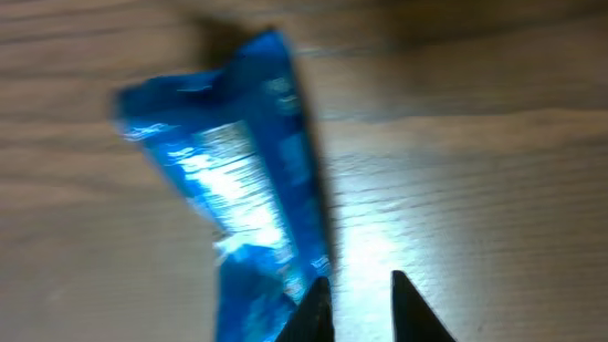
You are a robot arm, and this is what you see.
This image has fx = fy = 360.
Operator: I need to know whether the blue packet located at (215,122) is less than 0.03m from the hand's fingertips. True or false?
Robot: false
